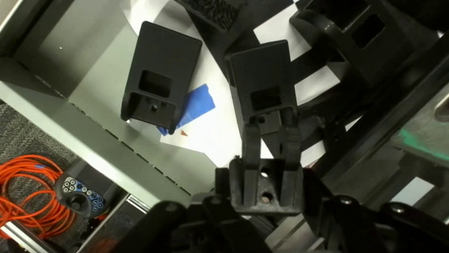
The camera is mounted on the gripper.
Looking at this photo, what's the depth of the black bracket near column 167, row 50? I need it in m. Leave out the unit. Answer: 0.213
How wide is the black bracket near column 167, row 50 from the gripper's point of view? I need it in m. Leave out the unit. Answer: 0.045
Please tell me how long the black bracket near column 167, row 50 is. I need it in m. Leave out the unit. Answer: 0.078
